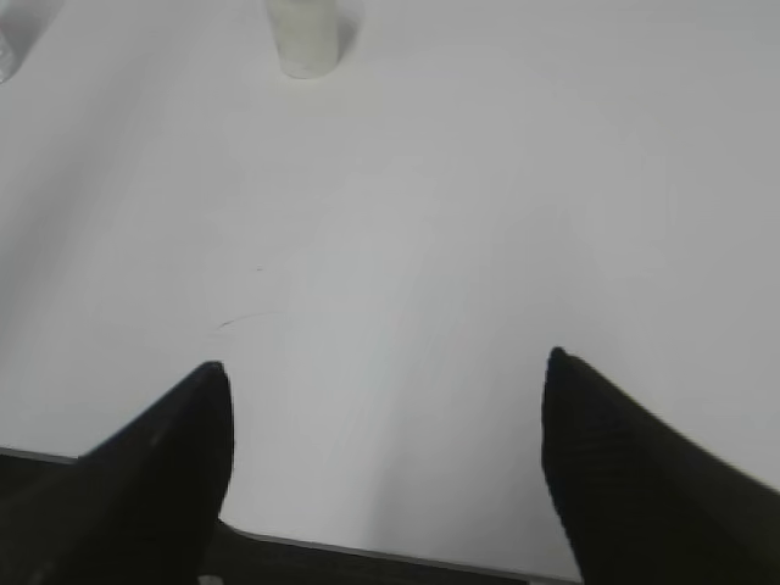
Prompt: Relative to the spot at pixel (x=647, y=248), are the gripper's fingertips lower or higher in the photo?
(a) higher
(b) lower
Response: (b) lower

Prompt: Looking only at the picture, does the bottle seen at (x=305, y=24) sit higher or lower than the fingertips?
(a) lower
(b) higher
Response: (b) higher

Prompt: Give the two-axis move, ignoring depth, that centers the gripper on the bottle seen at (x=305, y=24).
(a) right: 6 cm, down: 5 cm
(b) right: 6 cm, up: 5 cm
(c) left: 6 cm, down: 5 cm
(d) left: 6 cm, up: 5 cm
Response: (d) left: 6 cm, up: 5 cm

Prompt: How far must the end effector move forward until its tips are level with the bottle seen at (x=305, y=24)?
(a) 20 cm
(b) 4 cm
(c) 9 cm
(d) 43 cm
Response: (d) 43 cm

